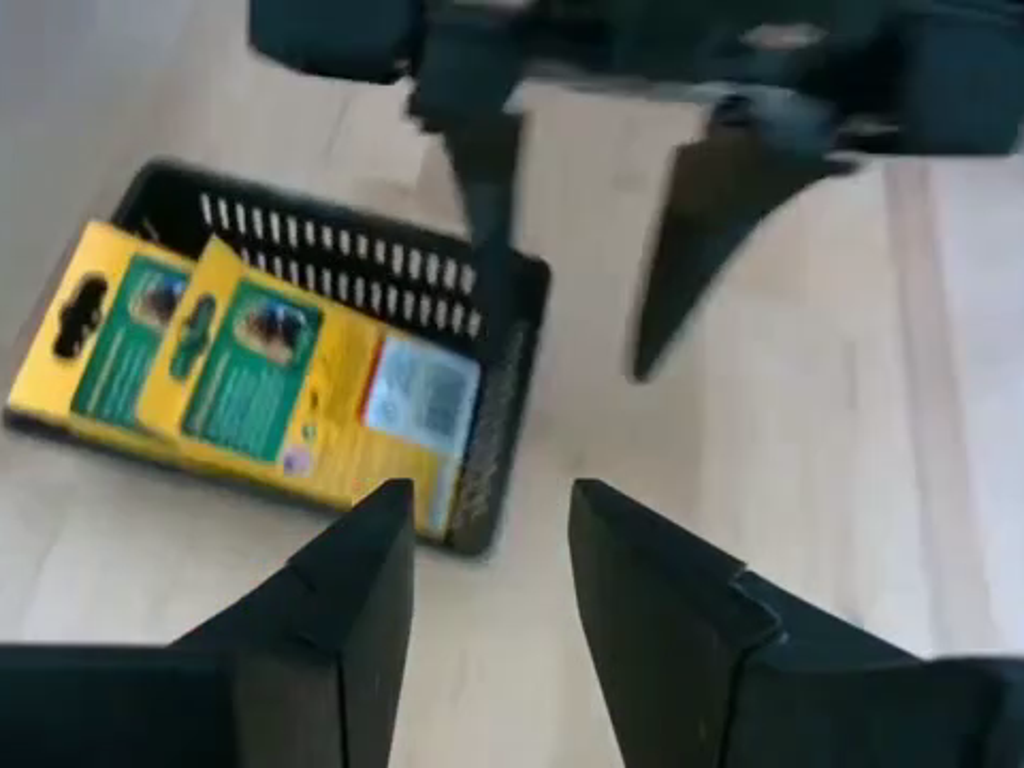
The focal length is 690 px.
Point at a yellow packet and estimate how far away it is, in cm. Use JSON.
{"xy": [308, 402], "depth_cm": 23.9}
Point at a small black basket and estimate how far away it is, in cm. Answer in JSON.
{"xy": [380, 265], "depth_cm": 25.0}
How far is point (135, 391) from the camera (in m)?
0.215
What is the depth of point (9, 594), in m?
0.236
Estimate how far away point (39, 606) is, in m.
0.236
